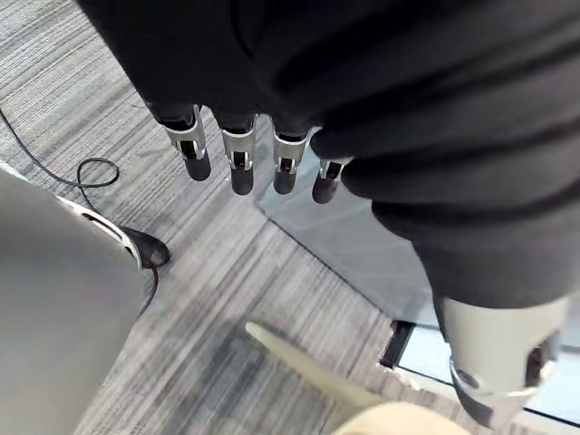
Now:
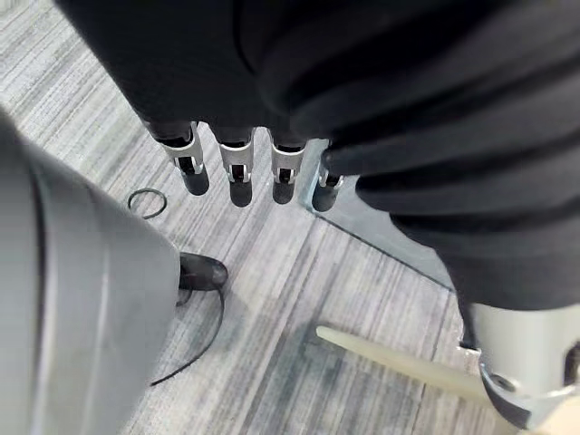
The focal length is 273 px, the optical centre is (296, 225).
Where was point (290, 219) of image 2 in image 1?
[242, 218]
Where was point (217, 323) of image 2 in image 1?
[147, 301]
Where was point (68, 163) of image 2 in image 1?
[27, 118]
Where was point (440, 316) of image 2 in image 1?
[367, 332]
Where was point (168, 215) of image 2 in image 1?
[118, 188]
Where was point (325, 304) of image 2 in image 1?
[260, 302]
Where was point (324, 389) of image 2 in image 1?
[242, 381]
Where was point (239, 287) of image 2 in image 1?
[178, 271]
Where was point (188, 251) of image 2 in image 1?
[132, 227]
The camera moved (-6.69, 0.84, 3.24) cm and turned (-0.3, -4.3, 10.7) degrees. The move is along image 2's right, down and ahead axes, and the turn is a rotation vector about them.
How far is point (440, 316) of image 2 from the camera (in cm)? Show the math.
Same point in image 1: (367, 332)
Lens distortion: small
Without the rotation = (367, 332) rotated by (0.3, 4.3, -10.7) degrees = (408, 316)
Shift in x = 408 − 440 = -32 px
Pixels from centre = 408 − 296 = 112 px
Depth = (focal length × move right − pixels from centre × move ahead) / shift = (273 × (-6.69) − 112 × 3.24) / (-32) = (-1826.37 − 362.88) / (-32) = -2189.25 / (-32) = 68.4 cm
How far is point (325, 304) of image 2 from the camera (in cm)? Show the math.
Same point in image 1: (260, 302)
Lens distortion: small
Without the rotation = (260, 302) rotated by (0.3, 4.3, -10.7) degrees = (295, 303)
Shift in x = 295 − 325 = -30 px
Pixels from centre = 295 − 296 = -1 px
Depth = (focal length × move right − pixels from centre × move ahead) / shift = (273 × (-6.69) − (-1) × 3.24) / (-30) = (-1826.37 − (-3.24)) / (-30) = -1823.13 / (-30) = 60.8 cm
